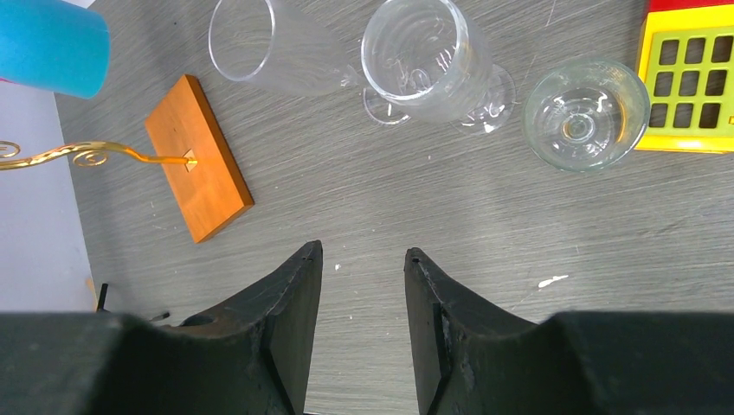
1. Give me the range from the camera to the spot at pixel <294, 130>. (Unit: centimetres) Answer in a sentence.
The camera sees the spot at pixel <294, 130> at a depth of 46.3 centimetres.
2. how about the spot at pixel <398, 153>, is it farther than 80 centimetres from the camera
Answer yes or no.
no
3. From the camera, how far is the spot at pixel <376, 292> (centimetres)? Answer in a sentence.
The spot at pixel <376, 292> lies at roughly 43.0 centimetres from the camera.
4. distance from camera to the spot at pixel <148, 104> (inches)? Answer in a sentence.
In this image, the depth of the spot at pixel <148, 104> is roughly 23.5 inches.
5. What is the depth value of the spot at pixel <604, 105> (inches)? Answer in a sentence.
Along the camera's viewing axis, the spot at pixel <604, 105> is 8.5 inches out.
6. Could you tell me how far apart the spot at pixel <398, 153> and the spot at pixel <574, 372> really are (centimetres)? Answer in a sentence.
As the crow flies, the spot at pixel <398, 153> to the spot at pixel <574, 372> is 37.5 centimetres.
